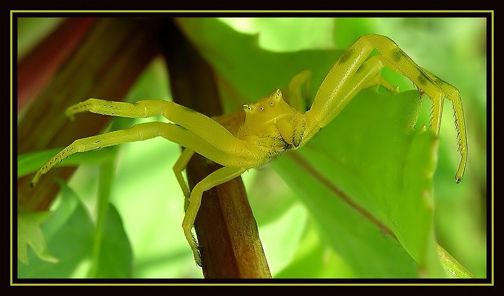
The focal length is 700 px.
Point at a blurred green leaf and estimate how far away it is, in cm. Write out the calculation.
Pixel: (345, 156)
Edge pixels: (208, 18), (442, 275)
Apparent size = sqrt((442 - 208)^2 + (275 - 18)^2) = 348 px
Real size ≈ 1.7 cm
Depth = focal length * real size / apparent size = 700 * 1.7 / 348 = 3.4 cm
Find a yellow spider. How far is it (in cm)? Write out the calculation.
Pixel: (266, 121)
Edge pixels: (34, 176), (454, 87)
Apparent size = sqrt((454 - 34)^2 + (176 - 87)^2) = 429 px
Real size ≈ 2.4 cm
Depth = focal length * real size / apparent size = 700 * 2.4 / 429 = 3.9 cm
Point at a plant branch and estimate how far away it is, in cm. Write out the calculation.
Pixel: (220, 201)
Edge pixels: (171, 20), (240, 277)
Apparent size = sqrt((240 - 171)^2 + (277 - 20)^2) = 266 px
Real size ≈ 1.3 cm
Depth = focal length * real size / apparent size = 700 * 1.3 / 266 = 3.4 cm
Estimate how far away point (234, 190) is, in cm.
3.6
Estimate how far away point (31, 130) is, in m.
0.039
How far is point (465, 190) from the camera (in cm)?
5.8
